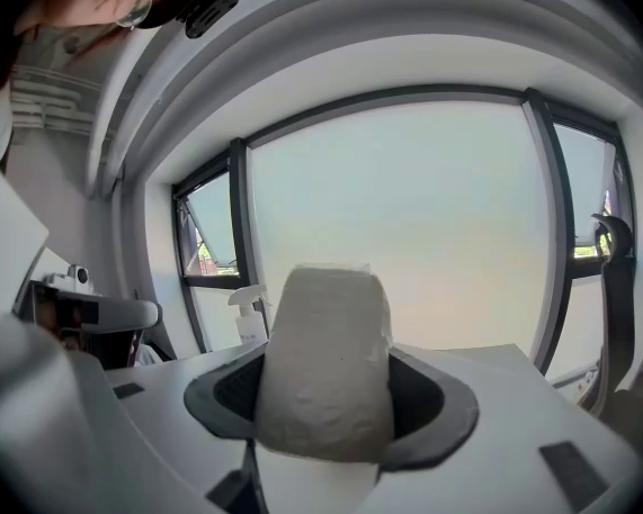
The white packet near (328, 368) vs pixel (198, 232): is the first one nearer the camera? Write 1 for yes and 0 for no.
1

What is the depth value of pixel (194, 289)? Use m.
Depth: 1.355 m.

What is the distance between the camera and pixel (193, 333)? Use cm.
The camera is 135.7 cm from pixel (193, 333).

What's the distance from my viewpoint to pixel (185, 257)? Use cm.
132.3 cm from the camera.

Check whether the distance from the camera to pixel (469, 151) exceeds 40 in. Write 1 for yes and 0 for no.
0

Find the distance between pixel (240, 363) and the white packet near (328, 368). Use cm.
Best guess: 4.4 cm.

